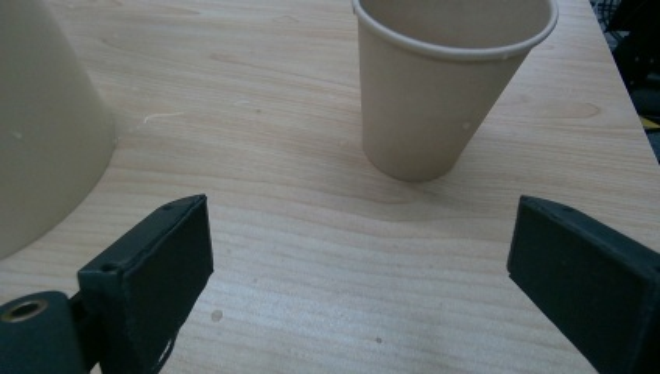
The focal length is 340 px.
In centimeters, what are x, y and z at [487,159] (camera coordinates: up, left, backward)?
(1.5, -8.8, -18.6)

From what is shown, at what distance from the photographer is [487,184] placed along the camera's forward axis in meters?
0.176

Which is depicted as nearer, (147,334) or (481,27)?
(147,334)

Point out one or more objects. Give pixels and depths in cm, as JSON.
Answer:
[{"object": "upright cup", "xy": [444, 86], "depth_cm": 11.8}]

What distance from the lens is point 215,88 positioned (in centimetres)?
22.2

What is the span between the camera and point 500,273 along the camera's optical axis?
0.490 ft

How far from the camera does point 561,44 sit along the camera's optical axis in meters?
0.246

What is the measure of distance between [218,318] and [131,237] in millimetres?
85

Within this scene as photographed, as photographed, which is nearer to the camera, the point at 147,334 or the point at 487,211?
the point at 147,334

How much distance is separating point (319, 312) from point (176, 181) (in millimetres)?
102

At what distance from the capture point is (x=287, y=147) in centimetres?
19.2

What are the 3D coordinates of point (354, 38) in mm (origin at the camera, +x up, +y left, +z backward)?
(111, -19, -252)

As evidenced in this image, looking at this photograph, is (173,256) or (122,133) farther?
(122,133)

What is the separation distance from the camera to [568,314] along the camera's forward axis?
2.84 inches

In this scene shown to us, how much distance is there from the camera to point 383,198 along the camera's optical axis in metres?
0.172

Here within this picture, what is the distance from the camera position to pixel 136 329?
60mm

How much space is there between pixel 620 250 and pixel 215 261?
141mm
